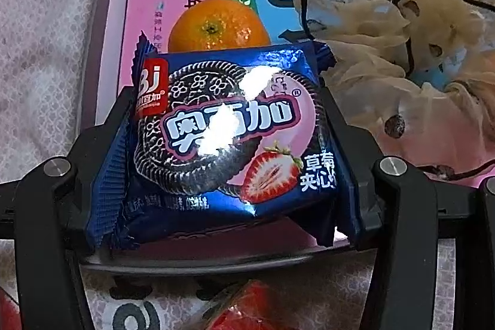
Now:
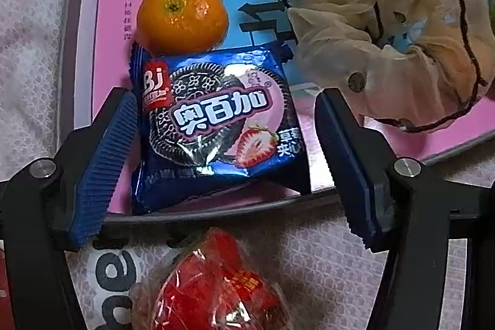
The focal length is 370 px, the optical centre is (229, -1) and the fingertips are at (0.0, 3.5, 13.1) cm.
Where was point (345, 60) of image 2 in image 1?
[379, 100]
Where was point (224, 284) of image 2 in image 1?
out of view
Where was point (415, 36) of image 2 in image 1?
[454, 71]
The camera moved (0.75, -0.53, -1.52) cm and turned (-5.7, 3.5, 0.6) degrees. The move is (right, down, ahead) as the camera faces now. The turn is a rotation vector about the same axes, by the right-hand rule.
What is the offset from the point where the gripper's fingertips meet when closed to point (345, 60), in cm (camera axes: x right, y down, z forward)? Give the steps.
Same point in image 1: (379, 100)
Lens distortion: too large to triangulate
Depth: about 13.8 cm
Right of the camera: about 4.5 cm
Down from the camera: about 2.4 cm
Offset = (right, down, depth) - fingertips = (4.5, 2.4, 13.8) - (0.0, 3.5, 13.1) = (4.5, -1.1, 0.7) cm
Between the fingers? maybe
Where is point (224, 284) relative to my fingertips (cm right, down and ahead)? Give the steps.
Same point in image 1: out of view, so can't triangulate
Depth: about 8.1 cm
Right of the camera: about -0.1 cm
Down from the camera: about 8.0 cm
Offset = (right, down, depth) - fingertips = (-0.1, 8.0, 8.1) - (0.0, 3.5, 13.1) = (-0.1, 4.5, -5.0) cm
Between the fingers? no
